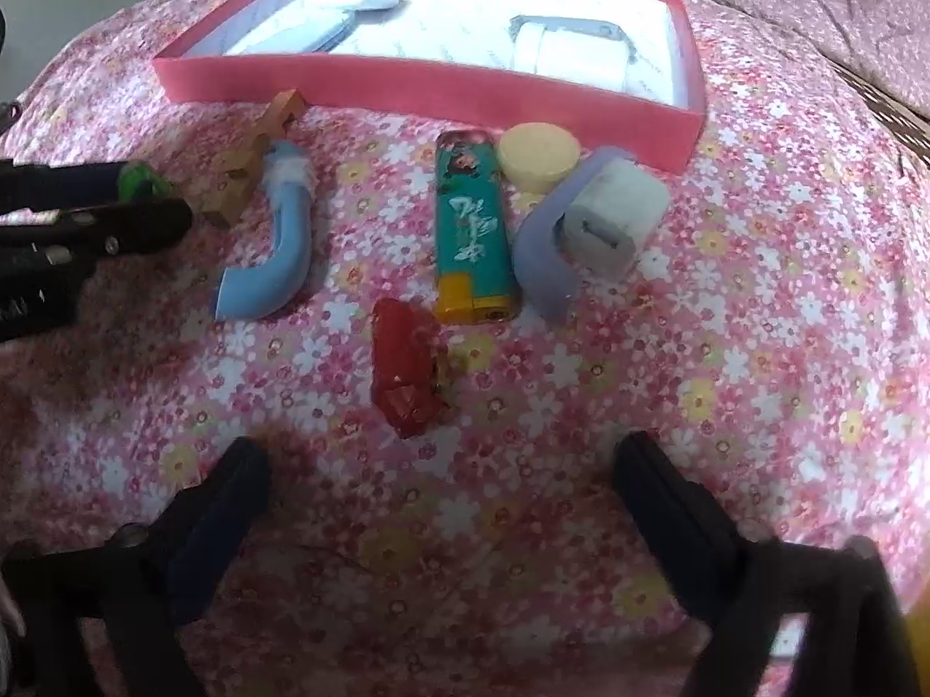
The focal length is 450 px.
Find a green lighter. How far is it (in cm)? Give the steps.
Pixel: (473, 226)
Opposite edges: (435, 228), (506, 227)
Size in pixels = √((506 − 435)² + (228 − 227)²) = 71 px
Physical size ≈ 2.2 cm
Distance from the camera = focal length × physical size / size in pixels = 450 × 2.2 / 71 = 13.9 cm
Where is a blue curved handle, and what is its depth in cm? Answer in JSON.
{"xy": [283, 240], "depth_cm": 13.6}
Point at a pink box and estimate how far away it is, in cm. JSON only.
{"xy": [429, 80], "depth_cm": 16.0}
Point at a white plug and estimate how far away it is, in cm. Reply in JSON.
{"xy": [615, 222], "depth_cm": 12.1}
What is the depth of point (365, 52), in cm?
21.4
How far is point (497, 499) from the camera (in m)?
0.108
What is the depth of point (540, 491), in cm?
10.8
